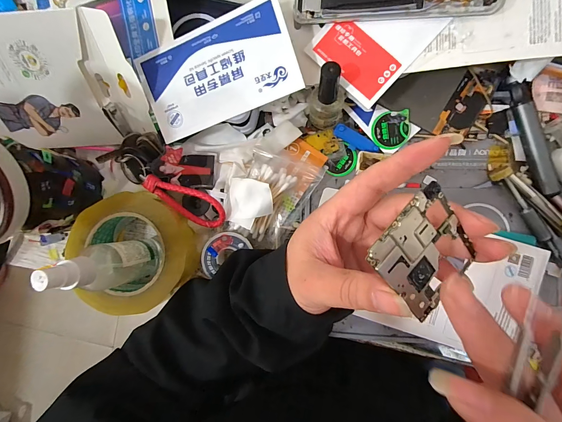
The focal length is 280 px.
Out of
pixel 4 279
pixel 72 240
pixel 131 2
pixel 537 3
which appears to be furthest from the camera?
pixel 4 279

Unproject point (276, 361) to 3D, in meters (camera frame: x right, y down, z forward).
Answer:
(-0.004, 0.117, 0.222)

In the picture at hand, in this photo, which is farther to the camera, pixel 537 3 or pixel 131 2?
pixel 131 2

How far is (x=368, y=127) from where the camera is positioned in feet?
0.963

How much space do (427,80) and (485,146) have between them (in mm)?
93

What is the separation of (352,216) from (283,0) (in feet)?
0.694

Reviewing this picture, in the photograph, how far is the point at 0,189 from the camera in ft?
0.696

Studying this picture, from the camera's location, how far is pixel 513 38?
231 mm

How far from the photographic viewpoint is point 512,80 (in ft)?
0.899

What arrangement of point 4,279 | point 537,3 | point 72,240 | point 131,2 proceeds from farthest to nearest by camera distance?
point 4,279
point 72,240
point 131,2
point 537,3

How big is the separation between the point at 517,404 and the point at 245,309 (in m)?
0.161

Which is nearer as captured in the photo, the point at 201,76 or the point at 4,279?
the point at 201,76

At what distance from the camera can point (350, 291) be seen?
16.4 cm

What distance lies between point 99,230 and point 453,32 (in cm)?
37.4

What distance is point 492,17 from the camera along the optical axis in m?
0.234

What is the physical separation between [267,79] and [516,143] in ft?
0.848

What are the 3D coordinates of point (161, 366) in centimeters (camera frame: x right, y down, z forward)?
(-11.2, 14.6, 26.7)

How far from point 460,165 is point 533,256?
0.113 metres

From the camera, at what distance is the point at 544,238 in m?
0.284

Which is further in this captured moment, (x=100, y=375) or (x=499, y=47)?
(x=100, y=375)

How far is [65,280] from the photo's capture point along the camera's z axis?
200mm

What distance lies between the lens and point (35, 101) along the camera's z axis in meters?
0.280

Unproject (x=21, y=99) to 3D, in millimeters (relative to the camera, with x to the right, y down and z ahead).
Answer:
(-255, -110, 280)
